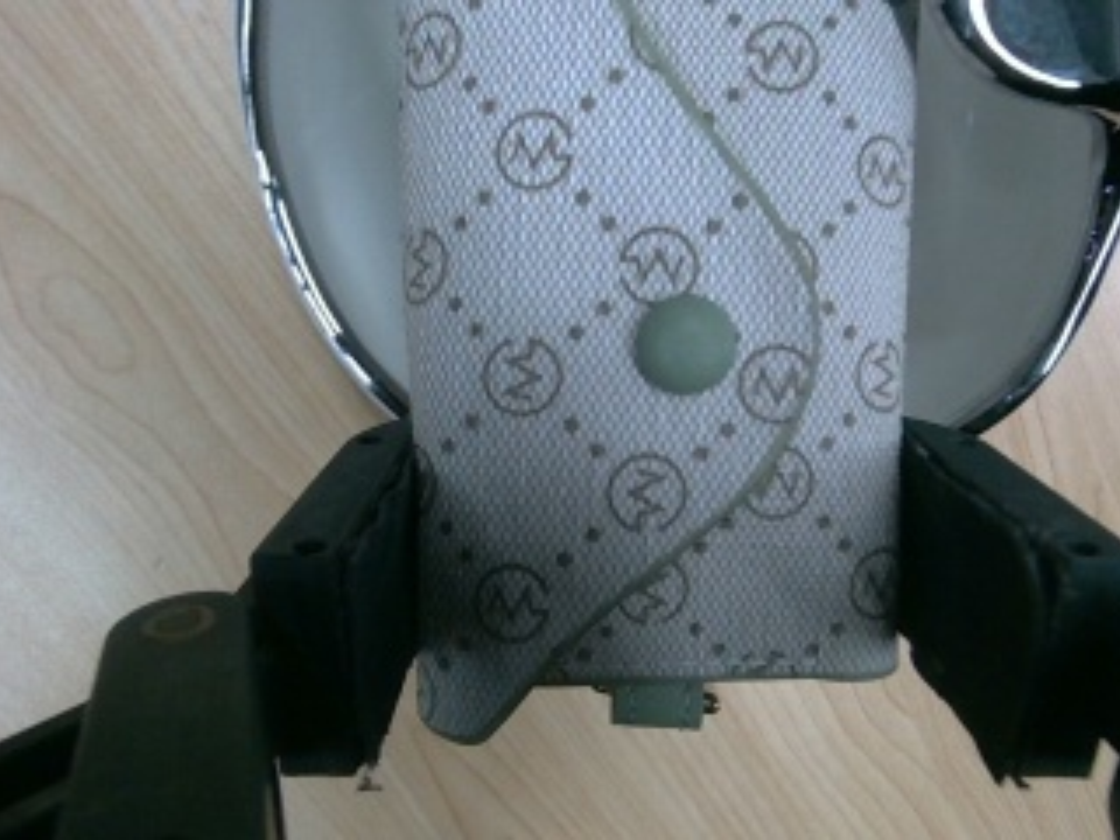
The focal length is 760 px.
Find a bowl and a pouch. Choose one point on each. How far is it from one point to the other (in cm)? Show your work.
Bowl: pixel (974, 264), depth ≈ 12.7 cm
Pouch: pixel (649, 351), depth ≈ 8.2 cm
Difference across the image ≈ 6.1 cm
Depth difference = 12.7 - 8.2 = 4.5 cm
Straight-line distance = √(difference across the image² + depth difference²) = √(6.1² + 4.5²) = 7.6 cm
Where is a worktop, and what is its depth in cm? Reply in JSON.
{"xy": [26, 351], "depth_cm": 17.1}
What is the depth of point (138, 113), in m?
0.167
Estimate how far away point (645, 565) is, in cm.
8.5
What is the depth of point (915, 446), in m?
0.088
